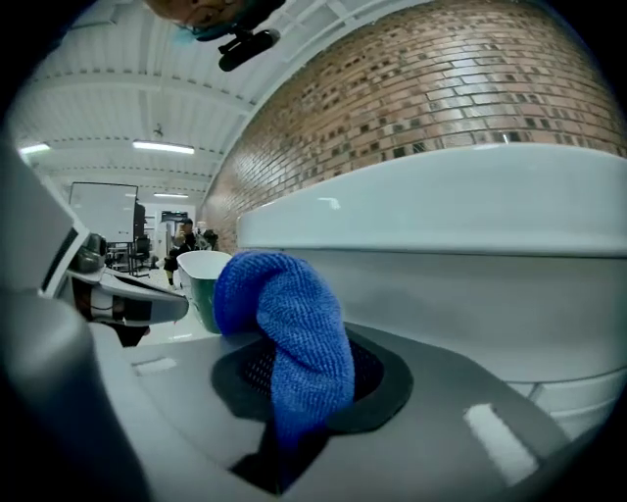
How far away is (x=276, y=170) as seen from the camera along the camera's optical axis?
106.7cm

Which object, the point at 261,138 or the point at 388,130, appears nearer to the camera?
the point at 388,130

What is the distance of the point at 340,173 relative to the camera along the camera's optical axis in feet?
2.198

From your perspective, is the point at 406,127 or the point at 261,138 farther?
the point at 261,138

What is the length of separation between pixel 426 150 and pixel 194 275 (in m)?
1.622

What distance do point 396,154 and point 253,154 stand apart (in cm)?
153.5

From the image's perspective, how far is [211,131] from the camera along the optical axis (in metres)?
2.107

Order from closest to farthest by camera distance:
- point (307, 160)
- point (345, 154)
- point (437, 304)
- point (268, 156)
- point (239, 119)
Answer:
point (437, 304)
point (345, 154)
point (307, 160)
point (268, 156)
point (239, 119)

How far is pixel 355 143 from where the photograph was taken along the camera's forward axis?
600mm

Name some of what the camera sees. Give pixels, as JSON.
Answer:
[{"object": "cloth", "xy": [288, 332]}, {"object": "cabinet", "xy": [470, 283]}]

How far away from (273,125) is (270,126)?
0.204ft

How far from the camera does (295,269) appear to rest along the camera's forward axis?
65 millimetres

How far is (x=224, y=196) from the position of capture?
7.456 feet

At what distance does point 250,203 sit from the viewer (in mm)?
1431

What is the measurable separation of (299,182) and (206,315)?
50.31 inches

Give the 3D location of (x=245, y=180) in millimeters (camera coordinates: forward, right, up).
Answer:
(1556, -815, 809)

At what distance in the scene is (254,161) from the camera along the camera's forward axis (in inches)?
54.82

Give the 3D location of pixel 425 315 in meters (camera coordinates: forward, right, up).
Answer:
(0.087, 0.080, -0.047)
